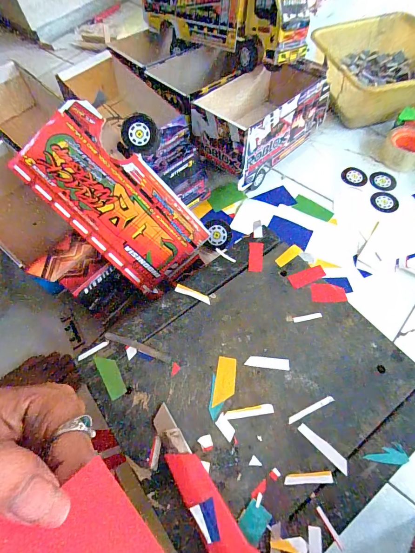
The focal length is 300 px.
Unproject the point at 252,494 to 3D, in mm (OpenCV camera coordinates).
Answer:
(39, 189, 264)

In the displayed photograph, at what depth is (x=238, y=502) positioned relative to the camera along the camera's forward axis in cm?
26.1

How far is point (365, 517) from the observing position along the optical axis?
1.375ft

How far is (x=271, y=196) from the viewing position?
2.179 ft

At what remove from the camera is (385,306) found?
1.784ft

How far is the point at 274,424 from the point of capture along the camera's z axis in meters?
0.29

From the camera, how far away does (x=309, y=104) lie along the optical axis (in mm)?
590

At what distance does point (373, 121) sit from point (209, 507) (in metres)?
0.81

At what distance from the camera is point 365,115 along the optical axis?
2.256 ft

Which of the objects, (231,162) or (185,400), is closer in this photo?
(185,400)

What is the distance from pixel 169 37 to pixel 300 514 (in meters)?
0.84

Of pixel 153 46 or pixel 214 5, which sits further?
pixel 153 46

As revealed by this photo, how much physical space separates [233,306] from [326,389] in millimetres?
125

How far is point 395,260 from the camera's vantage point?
577 millimetres

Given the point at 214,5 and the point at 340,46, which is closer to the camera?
the point at 214,5

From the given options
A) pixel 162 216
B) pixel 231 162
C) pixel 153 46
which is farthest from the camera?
pixel 153 46

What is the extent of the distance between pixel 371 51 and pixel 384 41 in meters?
0.03

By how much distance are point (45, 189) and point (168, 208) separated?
16.5cm

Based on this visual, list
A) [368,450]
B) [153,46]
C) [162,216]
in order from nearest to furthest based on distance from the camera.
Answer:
1. [368,450]
2. [162,216]
3. [153,46]

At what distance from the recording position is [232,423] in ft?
0.96

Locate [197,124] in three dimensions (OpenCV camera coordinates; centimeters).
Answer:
(-1.9, -27.5, 54.9)

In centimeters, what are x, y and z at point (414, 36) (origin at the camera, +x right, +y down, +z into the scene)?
(47.9, -55.7, 70.4)

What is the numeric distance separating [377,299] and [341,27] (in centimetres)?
65.7
